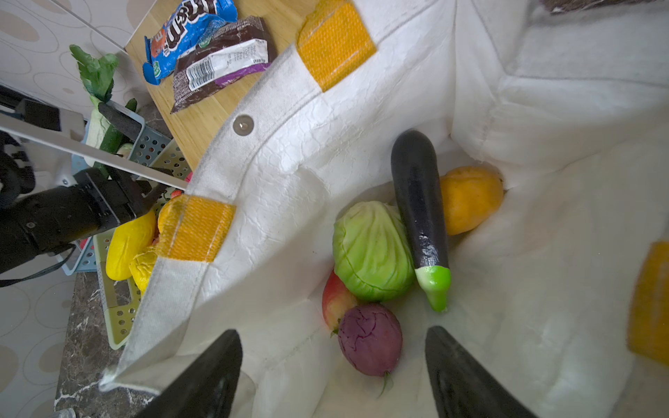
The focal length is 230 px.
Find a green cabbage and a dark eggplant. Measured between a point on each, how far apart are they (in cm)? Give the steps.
Green cabbage: pixel (370, 242), depth ≈ 21.4 cm
Dark eggplant: pixel (412, 157), depth ≈ 22.0 cm
Gap across the image ≈ 8.5 cm
Depth gap = 22.0 - 21.4 = 0.6 cm
Distance = √(gap across the image² + depth gap²) = √(8.5² + 0.6²) = 8.5 cm
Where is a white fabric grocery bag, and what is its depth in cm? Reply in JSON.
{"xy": [533, 92], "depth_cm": 11.3}
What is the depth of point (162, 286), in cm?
14.2
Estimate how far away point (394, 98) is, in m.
0.180
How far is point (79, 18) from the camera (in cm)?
41.5
